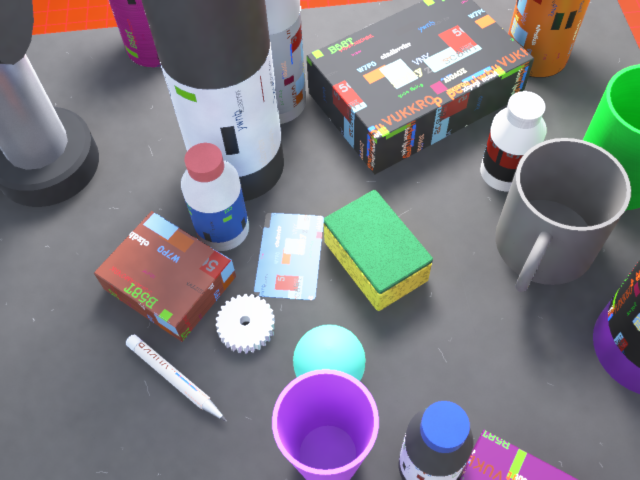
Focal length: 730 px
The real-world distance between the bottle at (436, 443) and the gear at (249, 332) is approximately 0.205 meters.
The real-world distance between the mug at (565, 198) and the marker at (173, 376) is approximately 0.379 meters.
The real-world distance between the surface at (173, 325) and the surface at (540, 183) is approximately 0.342 meters.
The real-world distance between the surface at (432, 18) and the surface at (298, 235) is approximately 0.260 meters.
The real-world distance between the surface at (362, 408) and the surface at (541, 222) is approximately 0.201 meters.
